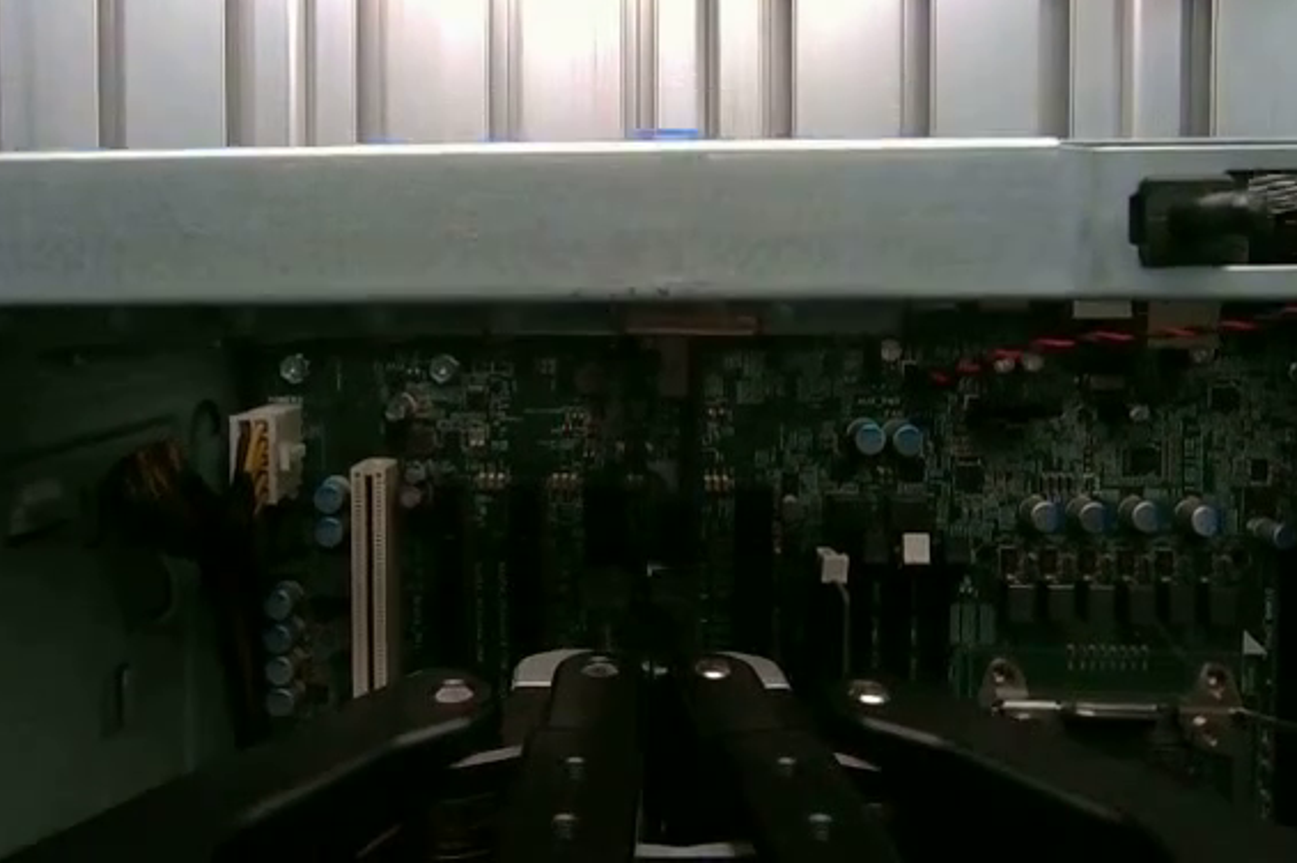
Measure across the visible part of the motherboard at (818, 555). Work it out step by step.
Actual span ≈ 27.4 cm
Endpoints: (267, 548), (1284, 561)
Span in pixels = √((1284 − 267)² + (561 − 548)²) = 1017 px
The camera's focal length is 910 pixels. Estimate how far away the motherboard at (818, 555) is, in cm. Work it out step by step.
Depth = focal length × actual span / span in pixels = 910 × 27.4 / 1017 = 24.5 cm
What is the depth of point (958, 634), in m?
0.24
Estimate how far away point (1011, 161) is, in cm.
9.3
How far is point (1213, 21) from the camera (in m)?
0.25
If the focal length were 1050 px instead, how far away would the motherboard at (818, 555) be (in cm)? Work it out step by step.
Depth = focal length × actual span / span in pixels = 1050 × 27.4 / 1017 = 28.3 cm
